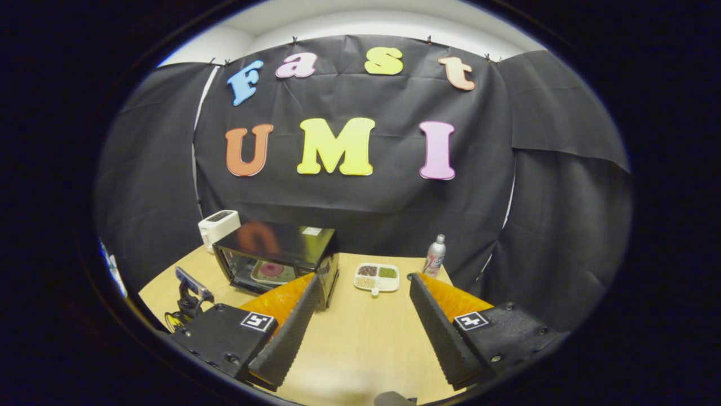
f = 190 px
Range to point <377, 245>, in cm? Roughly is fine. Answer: Roughly 83 cm.
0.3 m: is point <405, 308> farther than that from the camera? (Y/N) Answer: Y.
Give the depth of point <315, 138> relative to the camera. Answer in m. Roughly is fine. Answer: Roughly 0.72 m.
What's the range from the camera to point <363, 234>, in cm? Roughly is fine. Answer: Roughly 82 cm.
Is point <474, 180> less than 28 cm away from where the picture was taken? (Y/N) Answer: N.
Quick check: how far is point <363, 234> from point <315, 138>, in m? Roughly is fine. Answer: Roughly 0.53 m.
